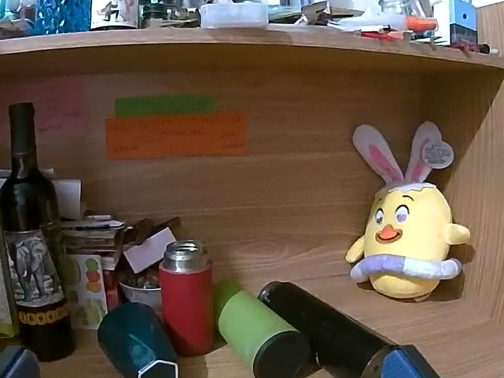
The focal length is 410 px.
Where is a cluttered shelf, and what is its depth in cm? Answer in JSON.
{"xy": [211, 41], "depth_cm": 35.9}
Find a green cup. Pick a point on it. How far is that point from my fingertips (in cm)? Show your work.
Where the fingertips would meet: pixel (210, 340), depth ~ 13.1 cm
Green cup: pixel (258, 335), depth ~ 39.6 cm
Forward = object depth - fingertip depth = 39.6 - 13.1 = 26.5 cm
Right of the fingertips ~ 4.7 cm
Down from the fingertips ~ 6.6 cm
Straight-line distance = sqrt(forward**2 + right**2 + down**2) = sqrt(26.5**2 + 4.7**2 + 6.6**2) = 27.7 cm
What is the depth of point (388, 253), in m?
0.546
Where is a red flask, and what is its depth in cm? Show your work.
Location: (186, 298)
Edges: (162, 299), (212, 296)
Size in pixels = sqrt((212 - 162)**2 + (299 - 296)**2) = 50 px
Actual size ~ 5.6 cm
Depth = focal length * actual size / size in pixels = 410 * 5.6 / 50 = 45.9 cm
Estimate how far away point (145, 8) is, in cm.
40.5
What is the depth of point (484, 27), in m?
0.430
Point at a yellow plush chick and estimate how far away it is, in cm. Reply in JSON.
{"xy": [408, 241], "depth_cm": 53.0}
